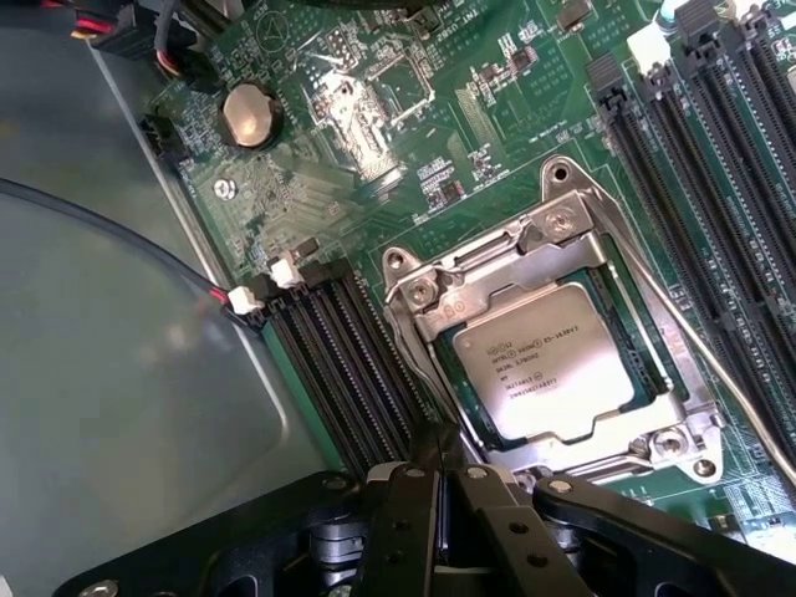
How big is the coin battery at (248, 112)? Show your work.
Physical size ≈ 2.0 cm
Edge pixels: (248, 83), (248, 147)
Size in the image = 147 - 83 = 64 px
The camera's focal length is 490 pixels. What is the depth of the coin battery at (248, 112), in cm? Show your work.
Depth = focal length * physical size / size in the image = 490 * 2.0 / 64 = 15.3 cm
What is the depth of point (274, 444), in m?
0.174
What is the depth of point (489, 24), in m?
0.135
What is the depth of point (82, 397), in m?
0.125
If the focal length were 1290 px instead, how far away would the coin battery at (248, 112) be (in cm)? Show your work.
Depth = focal length * physical size / size in the image = 1290 * 2.0 / 64 = 40.3 cm
